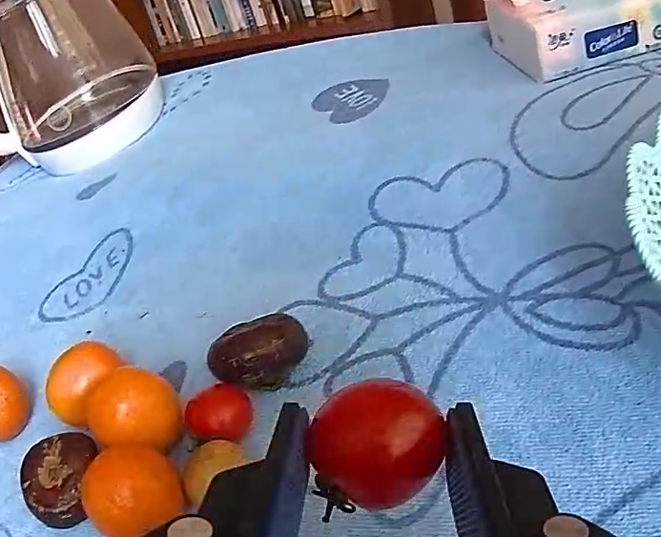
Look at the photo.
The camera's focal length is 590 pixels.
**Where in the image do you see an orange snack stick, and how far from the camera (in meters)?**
This photo doesn't show any orange snack stick.

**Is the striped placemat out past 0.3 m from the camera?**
This photo doesn't show any striped placemat.

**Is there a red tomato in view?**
Yes.

